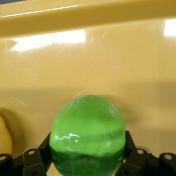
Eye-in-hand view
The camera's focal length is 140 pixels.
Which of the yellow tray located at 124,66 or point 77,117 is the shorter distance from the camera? Point 77,117.
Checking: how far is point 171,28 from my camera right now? 14.3 cm.
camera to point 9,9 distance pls 14.9 cm.
